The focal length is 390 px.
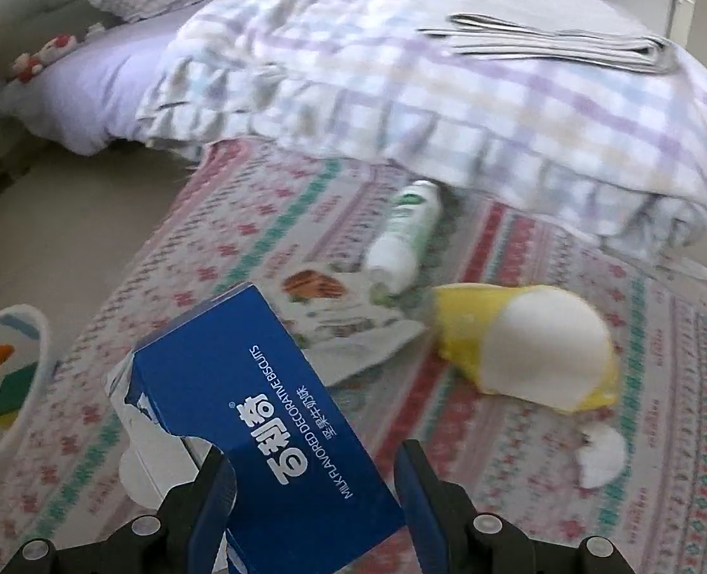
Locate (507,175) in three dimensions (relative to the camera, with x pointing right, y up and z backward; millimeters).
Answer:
(123, 92, -291)

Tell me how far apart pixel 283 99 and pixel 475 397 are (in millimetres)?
312

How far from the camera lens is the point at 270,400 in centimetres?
10.7

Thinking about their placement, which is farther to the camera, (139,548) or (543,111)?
(543,111)

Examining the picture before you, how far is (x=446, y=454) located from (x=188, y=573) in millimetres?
181

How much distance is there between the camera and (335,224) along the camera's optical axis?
0.331m

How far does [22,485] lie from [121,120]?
0.720 metres

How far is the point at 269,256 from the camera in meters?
0.307

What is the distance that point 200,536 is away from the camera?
64 millimetres

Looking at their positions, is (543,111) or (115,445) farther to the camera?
(543,111)

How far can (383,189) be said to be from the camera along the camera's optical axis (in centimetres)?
35.8

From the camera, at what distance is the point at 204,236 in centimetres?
32.5

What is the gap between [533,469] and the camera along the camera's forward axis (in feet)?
0.654

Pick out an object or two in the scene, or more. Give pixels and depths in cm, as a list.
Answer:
- yellow-white wrapper (525, 342): 19.8 cm
- torn blue biscuit box (263, 406): 10.6 cm
- folded checked quilt (442, 94): 29.1 cm
- snack wrapper (346, 317): 26.3 cm
- white scrap (602, 457): 18.8 cm
- white-green bottle (407, 231): 27.3 cm

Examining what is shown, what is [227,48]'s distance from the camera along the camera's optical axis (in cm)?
38.3

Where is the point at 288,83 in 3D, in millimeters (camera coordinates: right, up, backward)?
(-61, 213, -364)

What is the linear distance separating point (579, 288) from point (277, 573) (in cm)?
29.9

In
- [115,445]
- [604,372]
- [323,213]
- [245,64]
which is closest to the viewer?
[604,372]
